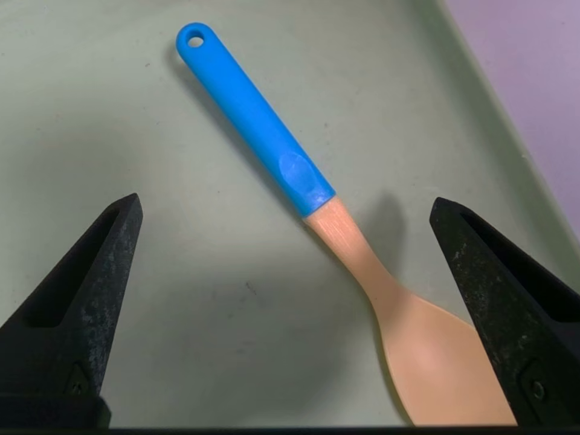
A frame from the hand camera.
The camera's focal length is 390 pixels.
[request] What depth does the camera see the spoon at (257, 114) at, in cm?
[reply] 13.2
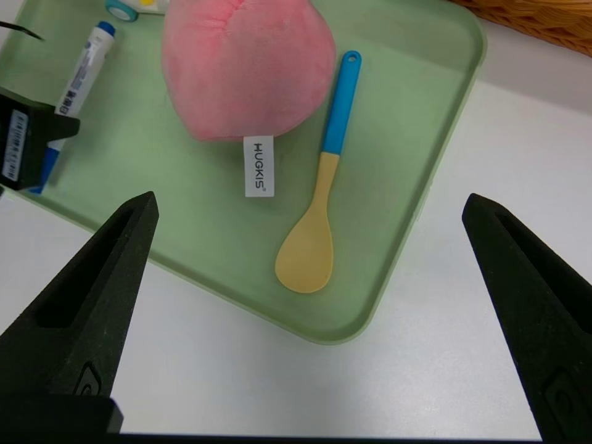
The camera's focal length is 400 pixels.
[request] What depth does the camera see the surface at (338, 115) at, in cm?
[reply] 29.6
